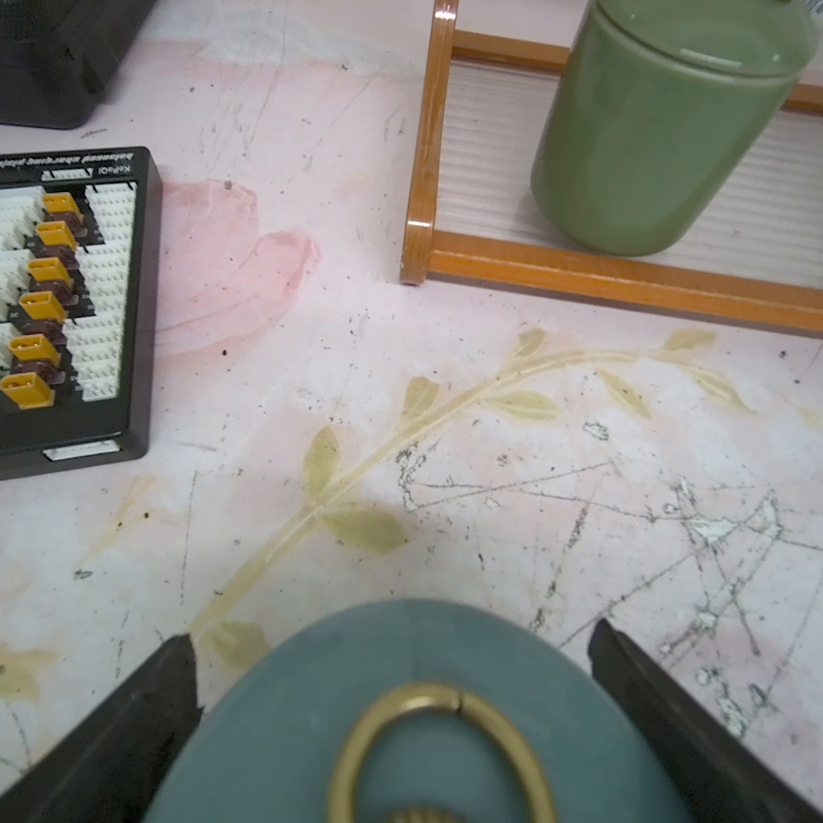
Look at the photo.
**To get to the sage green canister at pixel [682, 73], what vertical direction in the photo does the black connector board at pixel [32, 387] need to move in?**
Up

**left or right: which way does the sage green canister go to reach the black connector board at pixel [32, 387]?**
Left

